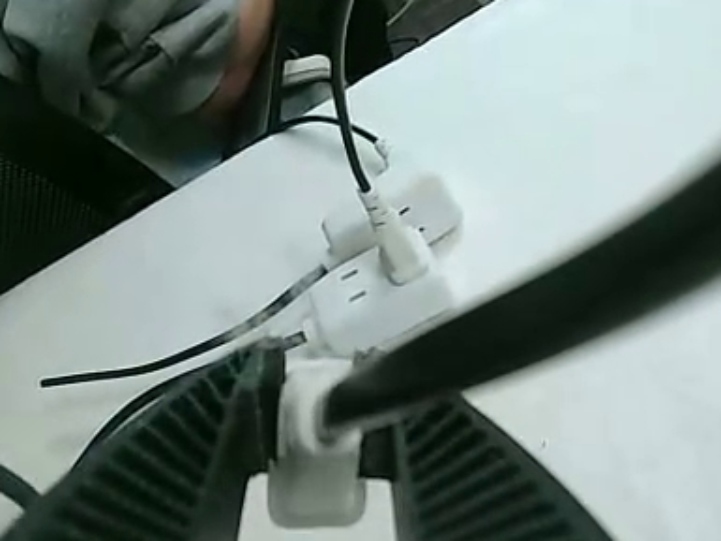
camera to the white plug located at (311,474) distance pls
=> I'd estimate 12.5 cm.
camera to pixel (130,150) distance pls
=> I'd estimate 50.8 cm.
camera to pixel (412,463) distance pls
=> I'd estimate 10.3 cm.
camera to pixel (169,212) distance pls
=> I'd estimate 42.0 cm.
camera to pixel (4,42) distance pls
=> I'd estimate 46.7 cm.
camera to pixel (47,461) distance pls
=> I'd estimate 35.6 cm.
